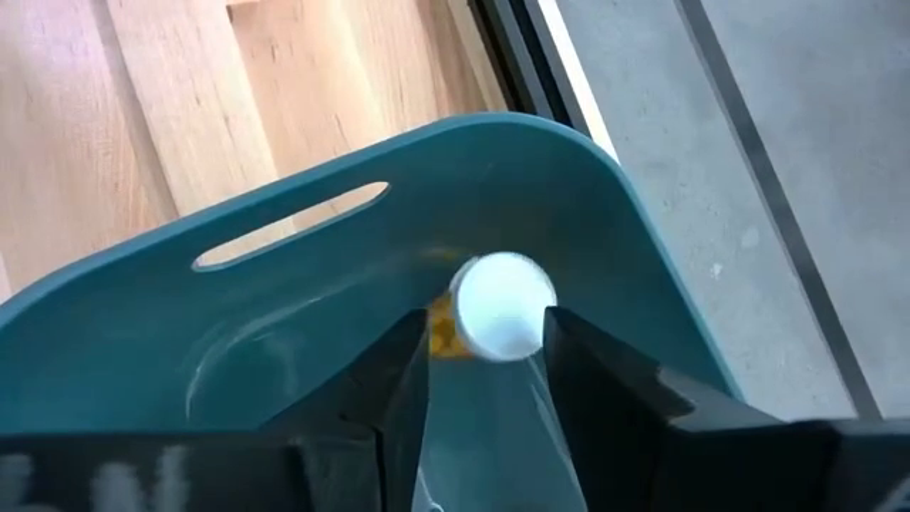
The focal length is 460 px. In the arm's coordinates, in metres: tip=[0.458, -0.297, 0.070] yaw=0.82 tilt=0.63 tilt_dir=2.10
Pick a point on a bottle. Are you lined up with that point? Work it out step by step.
Bottle: at (501, 305)
Where the gripper would land if lowered vertically: (497, 331)
Gap right in the picture ≈ 0.001 m
Gap up in the picture ≈ 0.006 m
Picture right, in the arm's axes = (cos(yaw), sin(yaw)) = (cos(0.82), sin(0.82)) = (0.682, 0.731)
Picture up, in the arm's axes = (-sin(yaw), cos(yaw)) = (-0.731, 0.682)
Move = gap right × picture right + gap up × picture up = 0.001 × (0.682, 0.731) + 0.006 × (-0.731, 0.682) = (-0.004, 0.005) m
Target = tip + move = (0.458, -0.297) + (-0.004, 0.005) = (0.454, -0.292) m
Length of the move = √((-0.004)² + 0.005²) = 0.006 m
Lined up (within 0.02 m)? 0.006 < 0.02, so yes
